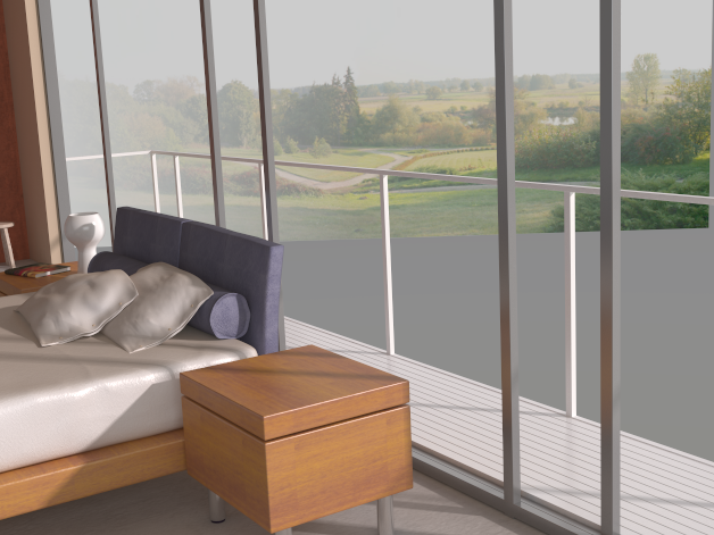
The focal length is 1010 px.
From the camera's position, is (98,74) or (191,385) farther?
(98,74)

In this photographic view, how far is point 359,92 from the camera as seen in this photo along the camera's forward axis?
23831mm

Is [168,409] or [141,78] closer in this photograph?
[168,409]

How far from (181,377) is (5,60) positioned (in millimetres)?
5010

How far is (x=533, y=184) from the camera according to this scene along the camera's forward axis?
438 centimetres

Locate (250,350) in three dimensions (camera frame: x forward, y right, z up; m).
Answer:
(3.90, -0.41, -0.32)

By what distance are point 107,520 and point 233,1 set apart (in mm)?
21325

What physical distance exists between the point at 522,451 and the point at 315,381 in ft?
3.48

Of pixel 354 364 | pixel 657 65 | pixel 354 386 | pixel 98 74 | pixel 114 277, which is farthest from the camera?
pixel 657 65

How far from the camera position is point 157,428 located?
12.1 ft

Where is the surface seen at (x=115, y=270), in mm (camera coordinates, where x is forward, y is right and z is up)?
(4428, -1068, -15)

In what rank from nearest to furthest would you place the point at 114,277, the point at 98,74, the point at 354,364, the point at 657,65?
the point at 354,364 < the point at 114,277 < the point at 98,74 < the point at 657,65

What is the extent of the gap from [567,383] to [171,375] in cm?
174

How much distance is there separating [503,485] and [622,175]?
68.5 ft

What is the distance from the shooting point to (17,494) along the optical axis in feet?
11.0

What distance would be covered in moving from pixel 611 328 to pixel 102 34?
22857mm

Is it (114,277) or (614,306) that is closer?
(614,306)

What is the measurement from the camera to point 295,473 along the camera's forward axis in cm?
319

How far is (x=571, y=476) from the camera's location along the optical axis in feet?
12.4

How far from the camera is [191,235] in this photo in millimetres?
4545

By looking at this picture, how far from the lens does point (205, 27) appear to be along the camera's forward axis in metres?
5.07

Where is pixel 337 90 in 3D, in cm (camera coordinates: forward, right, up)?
(2386, -47, 420)

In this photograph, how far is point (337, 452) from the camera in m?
3.27
